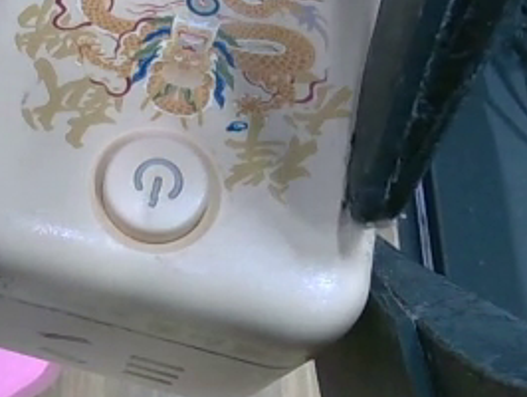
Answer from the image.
<question>Which half of the photo would a careless crop have to discard to lose the round power button at column 155, row 181, left or right?
Options: right | left</question>
<answer>left</answer>
<question>Which way, left or right, should you tell someone standing in front of the camera and facing it to turn so the round power button at column 155, row 181 is straight ahead?
Options: left | right</question>
<answer>right</answer>
